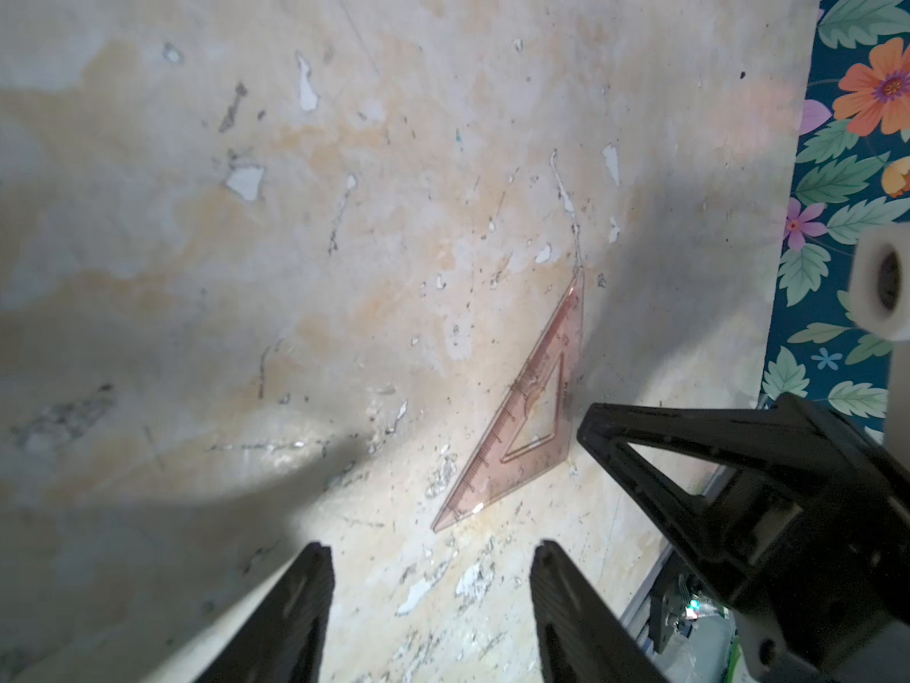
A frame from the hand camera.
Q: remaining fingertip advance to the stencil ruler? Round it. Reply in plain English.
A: 6 centimeters ahead.
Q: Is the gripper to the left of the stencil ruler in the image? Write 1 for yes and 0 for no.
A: 1
